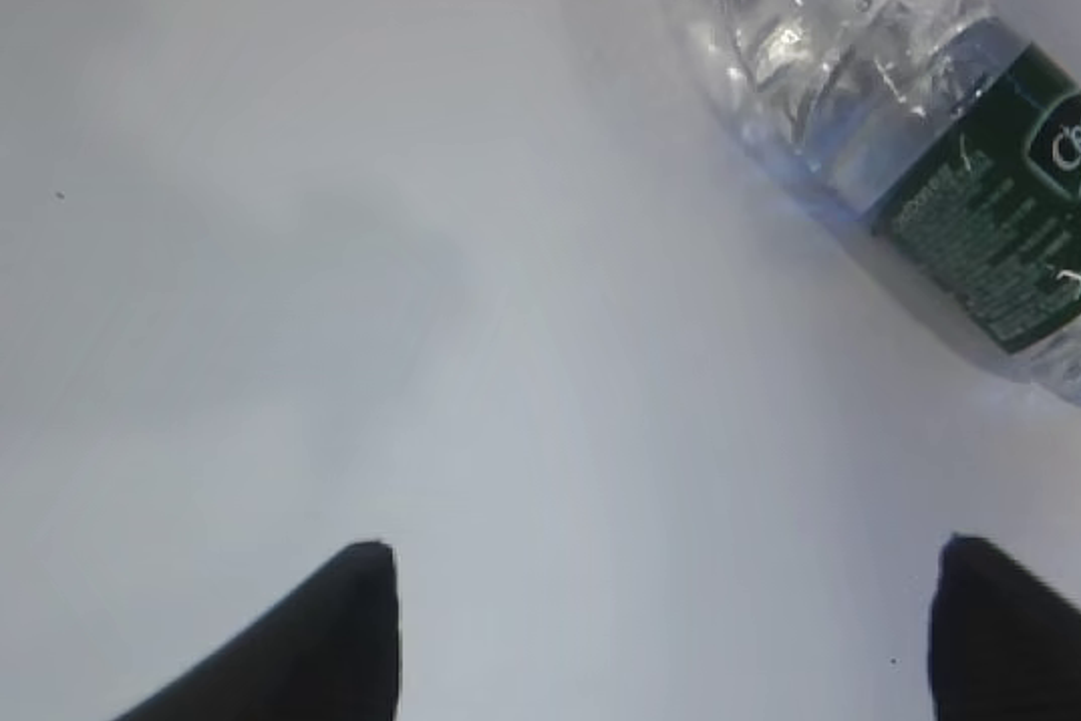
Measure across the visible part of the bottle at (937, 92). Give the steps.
Physical size ~ 7.3 cm
Edge pixels: (812, 210), (1009, 25)
Size in the image = sqrt((1009 - 812)**2 + (210 - 25)**2) = 270 px
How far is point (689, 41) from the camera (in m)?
0.289
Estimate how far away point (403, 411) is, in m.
0.291
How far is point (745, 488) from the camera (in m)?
0.289
